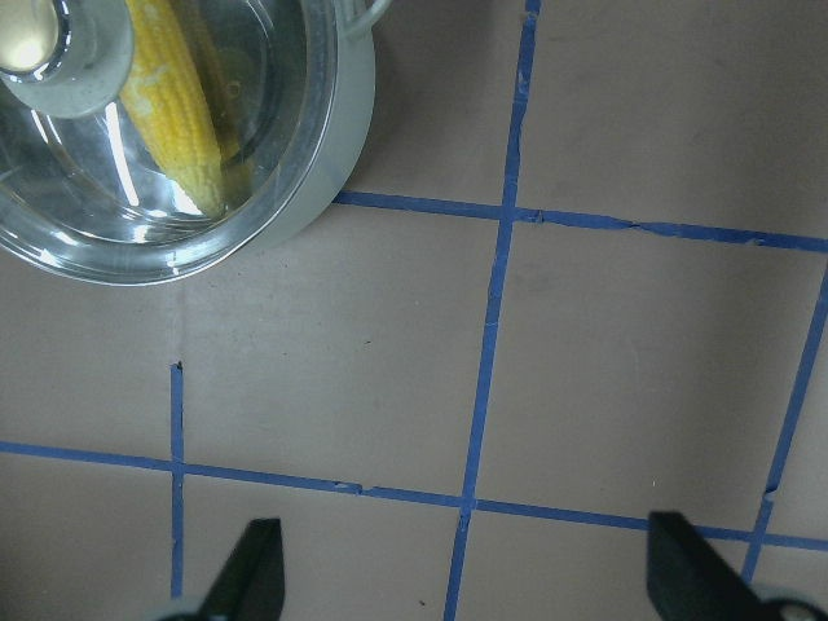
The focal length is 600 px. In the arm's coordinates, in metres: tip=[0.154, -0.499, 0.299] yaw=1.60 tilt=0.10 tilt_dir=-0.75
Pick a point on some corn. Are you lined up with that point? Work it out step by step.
Corn: pixel (162, 96)
Going straight down, the gripper lands at: (460, 314)
Offset right in the image ≈ -0.171 m
Offset up in the image ≈ 0.148 m
Image right, in the arm's axes = (cos(yaw), sin(yaw)) = (cos(1.60), sin(1.60)) = (-0.029, 1.000)
Image up, in the arm's axes = (-sin(yaw), cos(yaw)) = (-1.000, -0.029)
Move = offset right * image right + offset up * image up = -0.171 * (-0.029, 1.000) + 0.148 * (-1.000, -0.029) = (-0.143, -0.175) m
Goal = tip + move = (0.154, -0.499) + (-0.143, -0.175) = (0.011, -0.674) m
Length of the move = sqrt((-0.143)^2 + (-0.175)^2) = 0.226 m
Lined up (within 0.02 m)? 0.226 >= 0.02, so no
